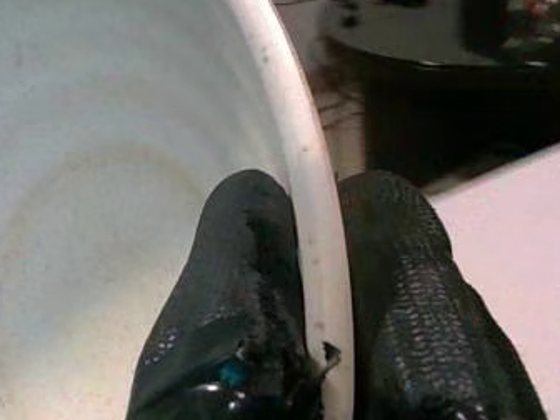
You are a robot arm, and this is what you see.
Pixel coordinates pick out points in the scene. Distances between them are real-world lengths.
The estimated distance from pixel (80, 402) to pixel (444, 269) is 0.093 m.
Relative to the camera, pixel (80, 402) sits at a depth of 0.135 m.
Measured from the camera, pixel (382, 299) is 0.065 m away.
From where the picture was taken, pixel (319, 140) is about 0.072 m away.
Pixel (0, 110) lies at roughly 0.140 m from the camera.
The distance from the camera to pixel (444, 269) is 0.067 m.
